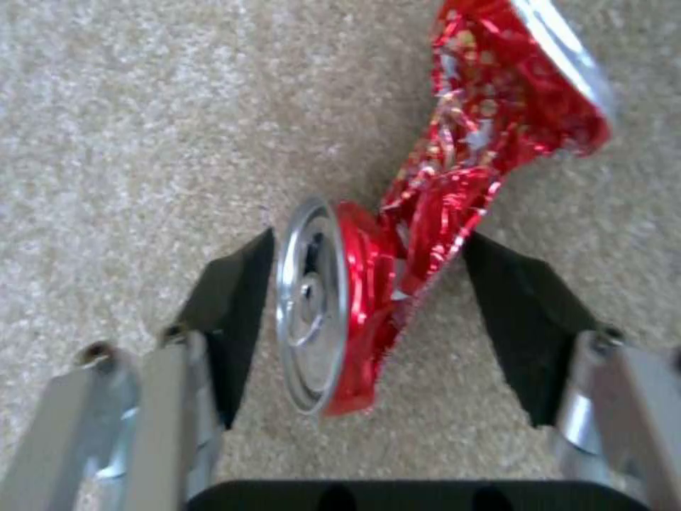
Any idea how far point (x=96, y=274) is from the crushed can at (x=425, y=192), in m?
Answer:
0.166 metres
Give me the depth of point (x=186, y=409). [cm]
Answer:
6.8 centimetres
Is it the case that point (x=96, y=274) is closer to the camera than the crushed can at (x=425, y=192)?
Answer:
no
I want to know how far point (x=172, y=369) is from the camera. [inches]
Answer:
2.8 inches
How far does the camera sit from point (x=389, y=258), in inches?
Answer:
4.1 inches
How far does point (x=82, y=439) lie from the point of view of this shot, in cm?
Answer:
6.5 centimetres
